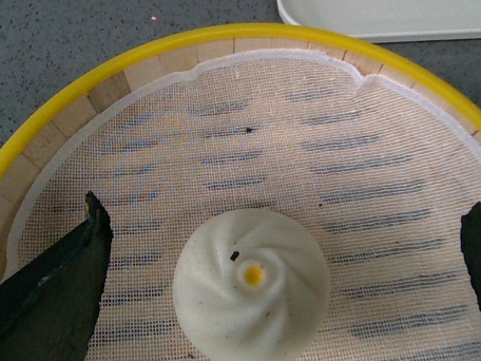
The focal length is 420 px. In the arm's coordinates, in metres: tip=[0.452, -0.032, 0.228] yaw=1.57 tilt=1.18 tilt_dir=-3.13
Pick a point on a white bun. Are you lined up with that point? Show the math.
White bun: at (249, 290)
Where the gripper would land if lowered straight down: (271, 287)
Gap right in the image ≈ -0.008 m
Gap up in the image ≈ -0.001 m
Image right, in the arm's axes = (cos(yaw), sin(yaw)) = (cos(1.57), sin(1.57)) = (0.001, 1.000)
Image up, in the arm's axes = (-sin(yaw), cos(yaw)) = (-1.000, 0.001)
Move = gap right * image right + gap up * image up = -0.008 * (0.001, 1.000) + (-0.001) * (-1.000, 0.001) = (0.001, -0.008) m
Goal = tip + move = (0.452, -0.032) + (0.001, -0.008) = (0.453, -0.040) m
Distance to move = sqrt(0.001^2 + (-0.008)^2) = 0.008 m
Lined up (within 0.02 m)? 0.008 < 0.02, so yes
